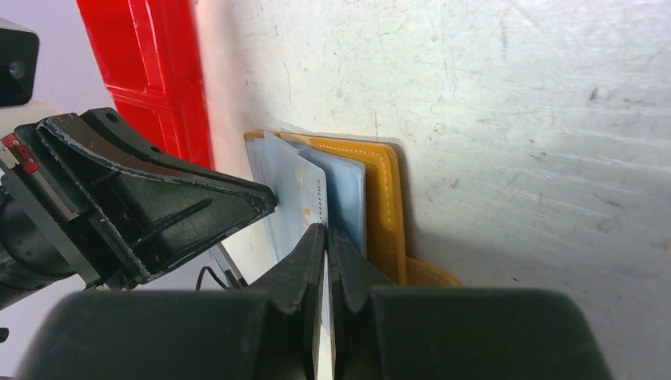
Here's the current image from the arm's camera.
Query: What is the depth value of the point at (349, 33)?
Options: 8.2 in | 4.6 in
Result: 4.6 in
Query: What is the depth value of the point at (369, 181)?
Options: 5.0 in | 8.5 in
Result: 5.0 in
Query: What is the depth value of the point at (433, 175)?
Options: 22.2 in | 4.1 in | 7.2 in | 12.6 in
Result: 4.1 in
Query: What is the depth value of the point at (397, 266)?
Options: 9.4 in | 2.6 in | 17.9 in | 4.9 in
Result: 4.9 in
